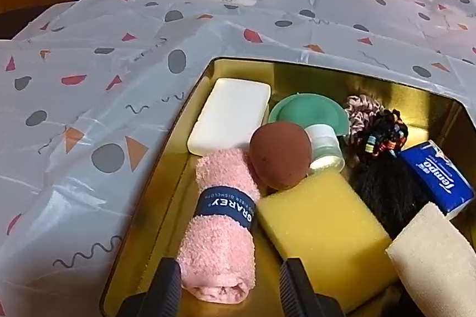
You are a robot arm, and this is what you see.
What would you say the width of the brown puff @ (282, 156) is? (in centimeters) A rough figure will do. -> About 5 centimetres.
How far apart are the brown puff @ (282, 156) and the rolled pink towel @ (218, 233) in real space, point to point? (in centimeters) A rough figure will do. -> About 8 centimetres.
distance from camera to the yellow sponge @ (326, 228)? (in centimeters) A rough figure will do. -> About 23 centimetres.
